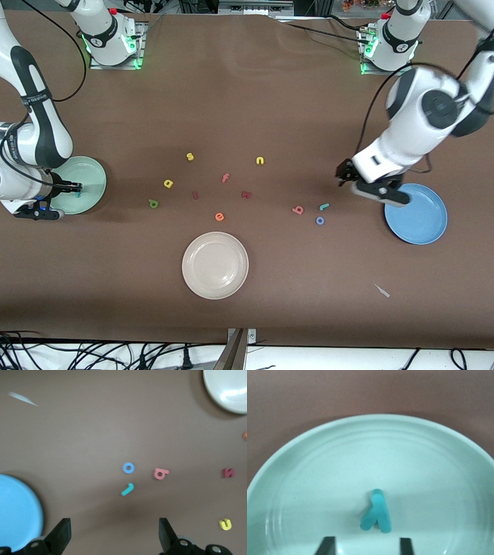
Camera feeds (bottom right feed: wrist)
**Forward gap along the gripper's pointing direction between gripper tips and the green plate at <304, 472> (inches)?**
Approx. 0.7 inches.

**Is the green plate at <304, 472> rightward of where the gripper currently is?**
No.

